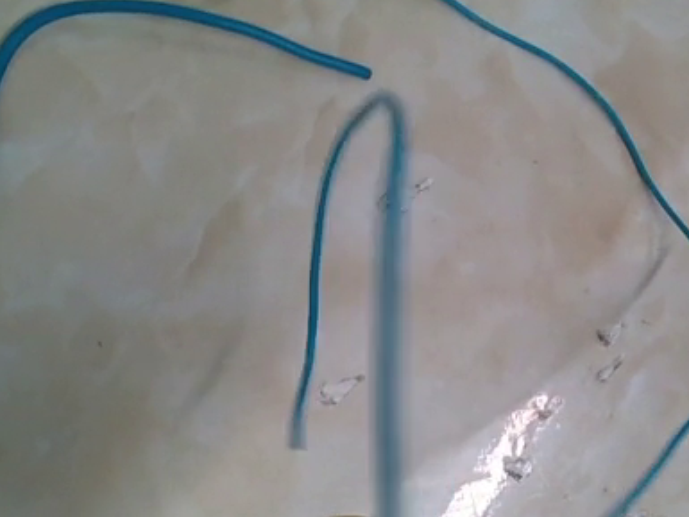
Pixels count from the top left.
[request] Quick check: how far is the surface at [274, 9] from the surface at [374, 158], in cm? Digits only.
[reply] 4.5
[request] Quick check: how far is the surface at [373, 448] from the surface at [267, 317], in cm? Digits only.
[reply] 4.1
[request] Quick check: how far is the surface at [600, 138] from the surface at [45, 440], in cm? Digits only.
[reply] 16.6
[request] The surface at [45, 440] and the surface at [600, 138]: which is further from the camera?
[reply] surface at [600, 138]
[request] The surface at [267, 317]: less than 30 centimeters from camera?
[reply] yes
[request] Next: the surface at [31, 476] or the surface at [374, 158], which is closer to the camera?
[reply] surface at [31, 476]
